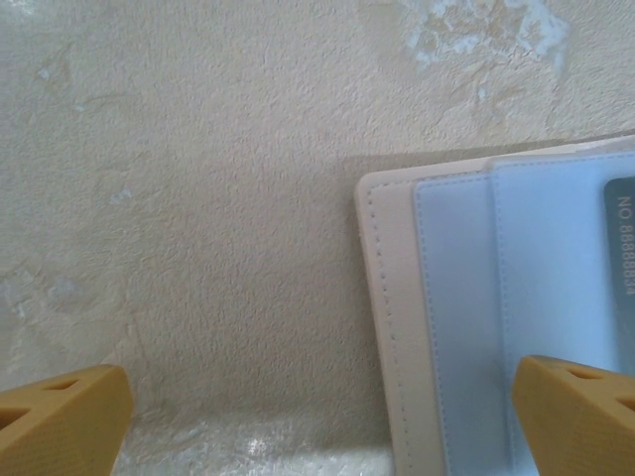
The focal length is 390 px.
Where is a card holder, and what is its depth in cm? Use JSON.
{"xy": [514, 253], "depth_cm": 9.6}
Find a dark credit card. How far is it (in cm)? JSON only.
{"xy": [620, 188], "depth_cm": 9.5}
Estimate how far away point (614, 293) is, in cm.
9.6
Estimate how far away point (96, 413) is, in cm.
8.3
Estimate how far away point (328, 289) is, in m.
0.100
